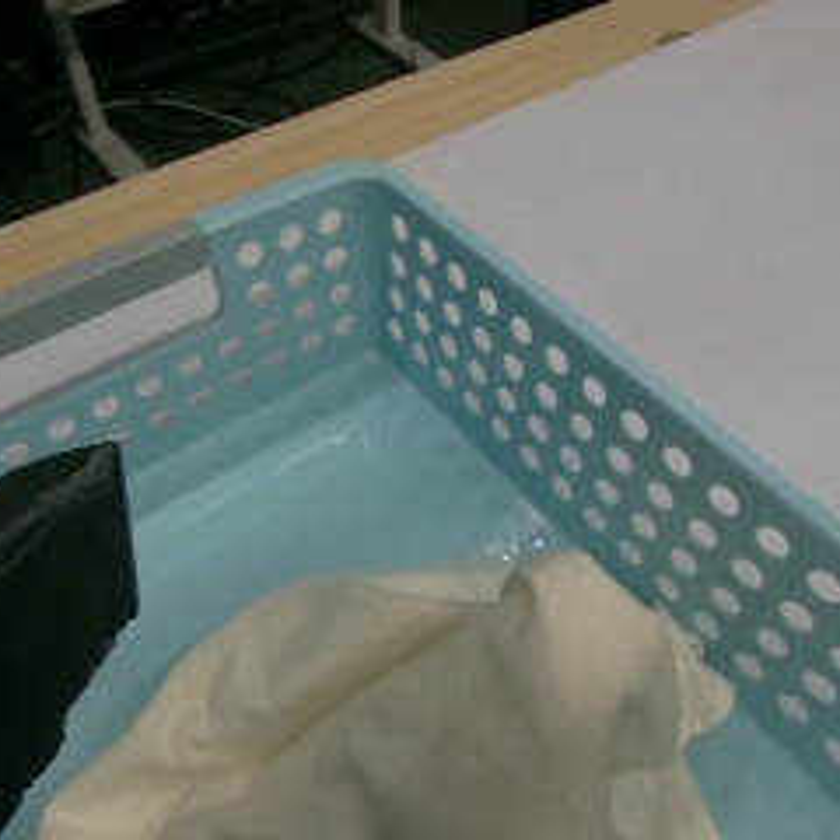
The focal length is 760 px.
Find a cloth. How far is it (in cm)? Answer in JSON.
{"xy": [428, 719], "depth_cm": 14.7}
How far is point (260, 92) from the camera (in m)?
1.71
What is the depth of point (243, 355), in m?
0.27
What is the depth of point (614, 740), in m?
0.14
